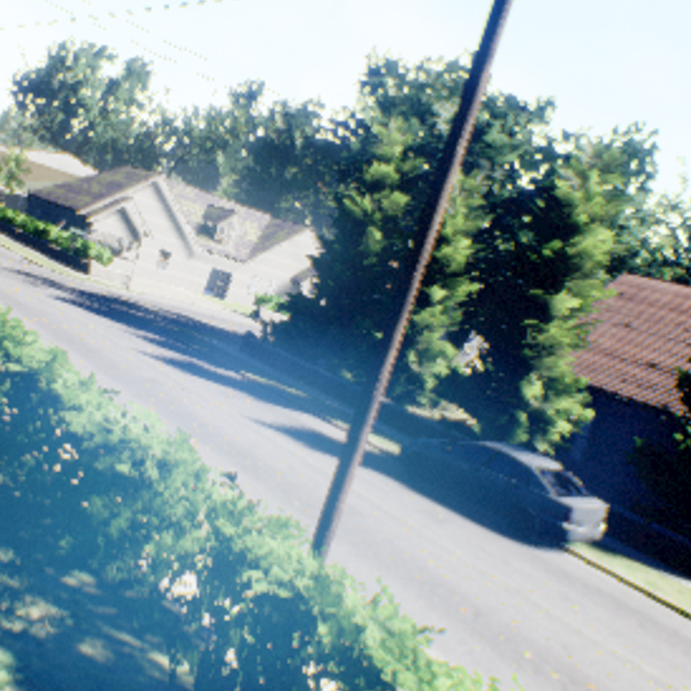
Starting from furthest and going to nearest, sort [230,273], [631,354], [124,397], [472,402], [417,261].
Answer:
[230,273] > [631,354] > [472,402] > [124,397] > [417,261]

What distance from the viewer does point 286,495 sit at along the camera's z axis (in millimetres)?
15613

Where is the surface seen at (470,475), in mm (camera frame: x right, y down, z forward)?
(2747, 3014, 20086)

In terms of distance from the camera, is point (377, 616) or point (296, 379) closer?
point (377, 616)

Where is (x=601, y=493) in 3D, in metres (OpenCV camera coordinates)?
(7.59, 4.48, 27.10)

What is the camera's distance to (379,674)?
593cm

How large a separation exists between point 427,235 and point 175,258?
5368 centimetres

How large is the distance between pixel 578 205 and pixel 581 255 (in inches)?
60.6

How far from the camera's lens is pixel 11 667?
23.0ft

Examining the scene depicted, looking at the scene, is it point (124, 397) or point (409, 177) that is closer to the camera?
point (124, 397)

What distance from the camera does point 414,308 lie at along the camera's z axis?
29010mm

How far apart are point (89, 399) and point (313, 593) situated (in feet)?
15.3

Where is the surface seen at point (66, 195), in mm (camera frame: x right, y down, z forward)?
(-21072, -11306, 57548)

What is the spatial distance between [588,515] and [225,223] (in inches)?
1860

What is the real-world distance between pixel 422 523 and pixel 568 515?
346 centimetres

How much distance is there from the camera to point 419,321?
2897 cm

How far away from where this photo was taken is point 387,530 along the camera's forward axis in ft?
51.7

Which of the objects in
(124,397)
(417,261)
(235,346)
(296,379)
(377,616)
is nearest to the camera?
(377,616)

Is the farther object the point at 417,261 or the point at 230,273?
the point at 230,273

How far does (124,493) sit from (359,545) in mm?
6380

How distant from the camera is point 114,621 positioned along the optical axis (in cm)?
850

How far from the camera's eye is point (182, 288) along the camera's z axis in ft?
201

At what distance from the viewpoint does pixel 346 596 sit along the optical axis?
7.01 m
